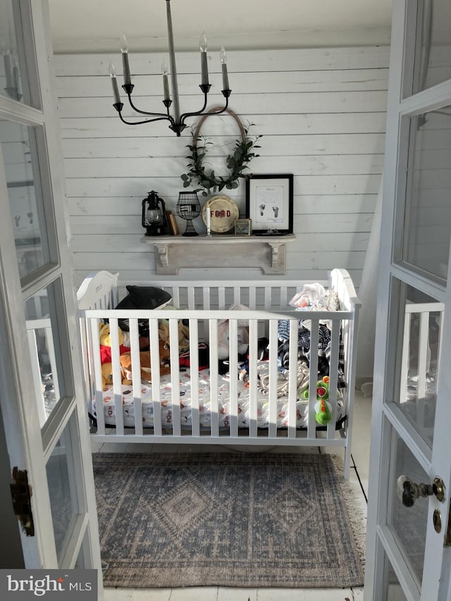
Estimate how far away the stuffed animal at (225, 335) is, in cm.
307.8
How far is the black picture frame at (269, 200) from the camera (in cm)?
321.5
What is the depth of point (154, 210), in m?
3.207
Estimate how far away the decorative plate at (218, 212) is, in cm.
324.0
